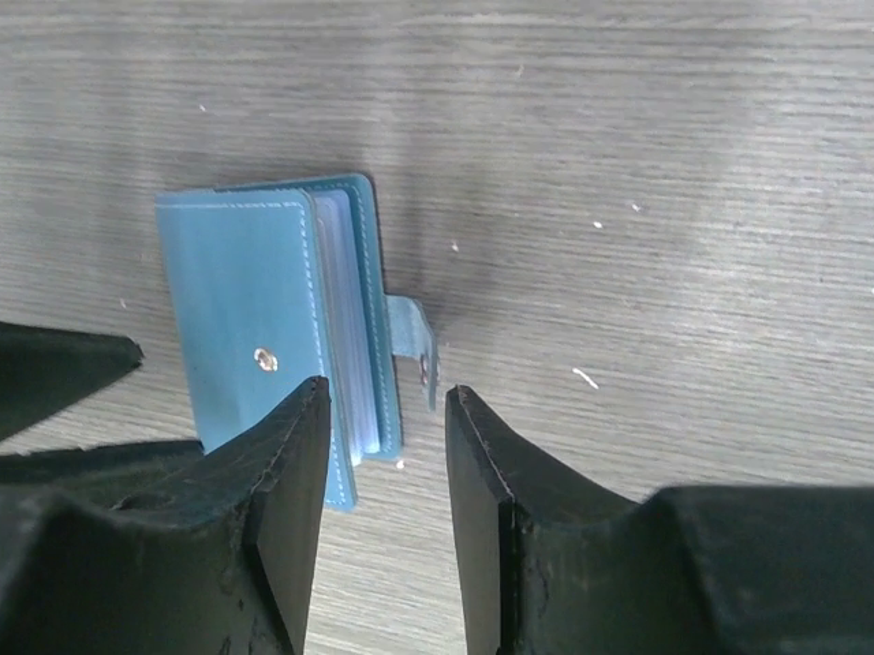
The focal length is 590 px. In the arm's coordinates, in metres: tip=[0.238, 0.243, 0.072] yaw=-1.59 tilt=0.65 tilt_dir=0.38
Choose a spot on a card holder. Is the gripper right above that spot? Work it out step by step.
Card holder: pixel (287, 314)
Going straight down, the gripper lands at: (439, 330)
Offset right in the image ~ -0.039 m
Offset up in the image ~ 0.012 m
Image right, in the arm's axes = (cos(yaw), sin(yaw)) = (cos(-1.59), sin(-1.59)) = (-0.019, -1.000)
Image up, in the arm's axes = (-sin(yaw), cos(yaw)) = (1.000, -0.019)
Move = offset right * image right + offset up * image up = -0.039 * (-0.019, -1.000) + 0.012 * (1.000, -0.019) = (0.013, 0.039) m
Goal = tip + move = (0.238, 0.243) + (0.013, 0.039) = (0.251, 0.282) m
Distance to move = sqrt(0.013**2 + 0.039**2) = 0.041 m
Lined up (within 0.02 m)? 0.041 >= 0.02, so no
